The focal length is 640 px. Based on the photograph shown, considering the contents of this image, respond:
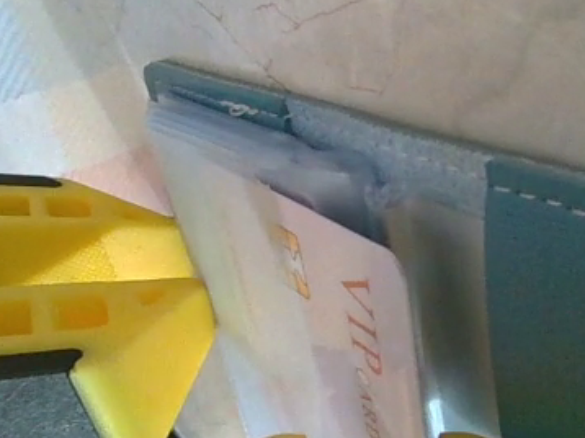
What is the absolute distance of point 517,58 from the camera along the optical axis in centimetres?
6.2

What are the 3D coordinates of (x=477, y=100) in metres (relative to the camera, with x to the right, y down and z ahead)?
(0.020, -0.013, 0.069)

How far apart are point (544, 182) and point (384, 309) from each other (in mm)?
29

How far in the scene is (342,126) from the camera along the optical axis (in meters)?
0.091

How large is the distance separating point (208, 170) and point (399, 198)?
0.048 metres

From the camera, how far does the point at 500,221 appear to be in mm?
70

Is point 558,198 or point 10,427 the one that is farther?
point 10,427

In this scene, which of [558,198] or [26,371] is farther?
[26,371]

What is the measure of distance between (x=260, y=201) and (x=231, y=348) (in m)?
0.063

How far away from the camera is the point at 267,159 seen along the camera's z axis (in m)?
0.101

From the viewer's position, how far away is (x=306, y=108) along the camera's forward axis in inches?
3.83

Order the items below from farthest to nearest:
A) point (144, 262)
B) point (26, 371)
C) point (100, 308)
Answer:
point (144, 262) → point (100, 308) → point (26, 371)

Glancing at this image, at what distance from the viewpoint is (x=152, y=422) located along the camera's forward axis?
13.1cm

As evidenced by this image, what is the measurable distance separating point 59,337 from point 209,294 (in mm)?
39

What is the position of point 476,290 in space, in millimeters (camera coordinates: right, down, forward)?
(23, 9, 78)

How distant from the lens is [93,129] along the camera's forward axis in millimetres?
222

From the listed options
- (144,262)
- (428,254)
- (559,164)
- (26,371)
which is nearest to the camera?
(559,164)

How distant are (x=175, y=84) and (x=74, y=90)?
101 mm

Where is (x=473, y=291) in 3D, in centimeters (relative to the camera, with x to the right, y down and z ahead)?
(2.3, 0.9, 7.9)

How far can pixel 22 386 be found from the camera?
0.361 feet

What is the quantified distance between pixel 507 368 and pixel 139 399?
7.5 centimetres

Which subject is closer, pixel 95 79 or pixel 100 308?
pixel 100 308

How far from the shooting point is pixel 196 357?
5.68 inches
